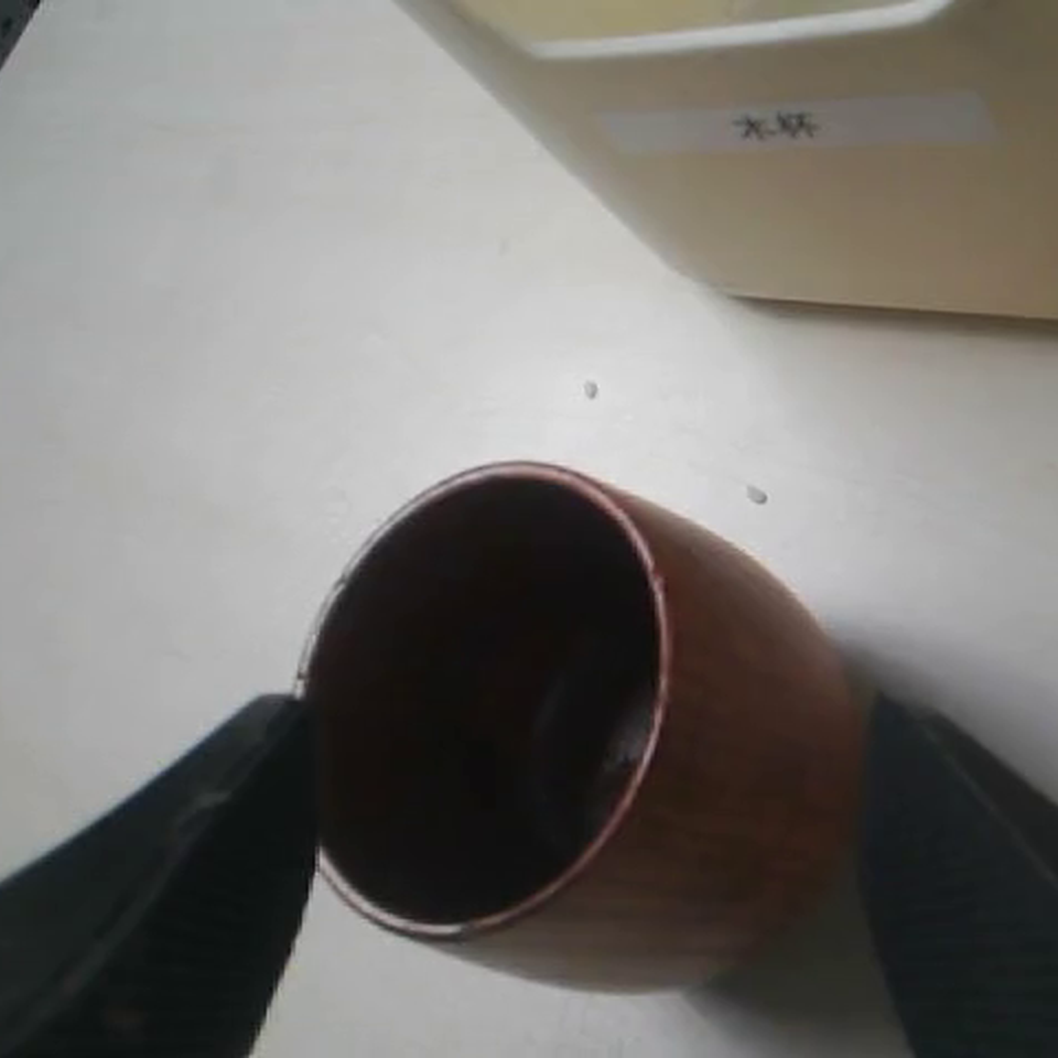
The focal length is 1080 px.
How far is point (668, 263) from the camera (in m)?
0.245
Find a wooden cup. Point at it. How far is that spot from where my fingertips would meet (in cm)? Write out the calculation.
Where the fingertips would meet: pixel (593, 771), depth ≈ 12.0 cm
Wooden cup: pixel (589, 728), depth ≈ 20.9 cm
Ahead = object depth − fingertip depth = 20.9 − 12.0 = 8.9 cm
Right of the fingertips ≈ -0.1 cm
Down from the fingertips ≈ 1.5 cm
Distance = √(ahead² + right² + down²) = √(8.9² + (-0.1)² + 1.5²) = 9.0 cm
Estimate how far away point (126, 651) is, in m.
0.326
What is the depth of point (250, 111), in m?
0.411
